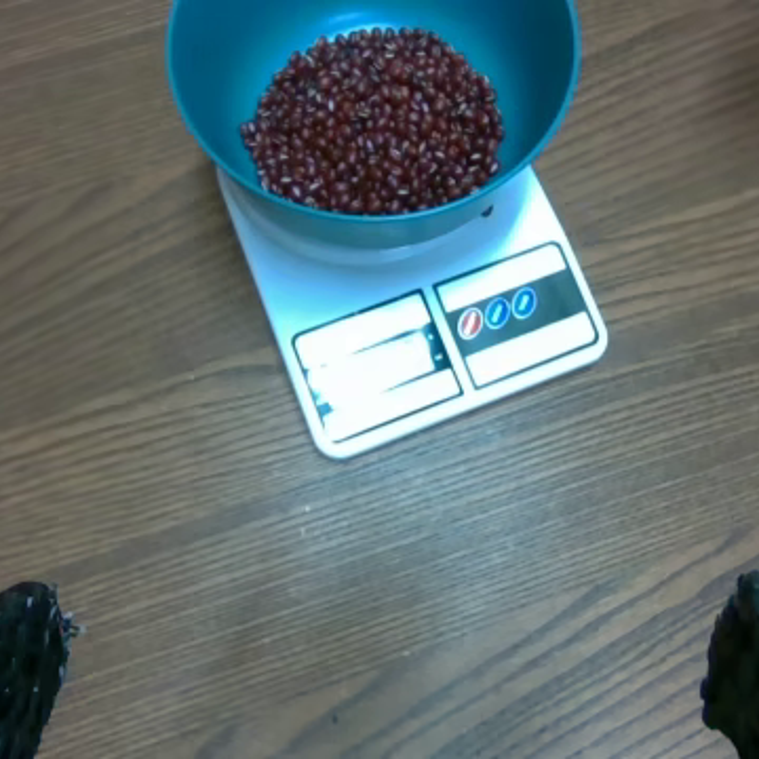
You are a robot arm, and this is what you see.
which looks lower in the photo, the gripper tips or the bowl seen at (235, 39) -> The gripper tips.
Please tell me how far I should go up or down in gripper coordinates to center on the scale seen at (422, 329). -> Down by 51 millimetres.
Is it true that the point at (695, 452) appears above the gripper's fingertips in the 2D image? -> Yes.
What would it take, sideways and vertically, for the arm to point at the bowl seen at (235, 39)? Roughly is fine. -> Left by 75 millimetres, up by 76 millimetres.
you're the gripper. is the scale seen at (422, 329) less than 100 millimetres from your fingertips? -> No.
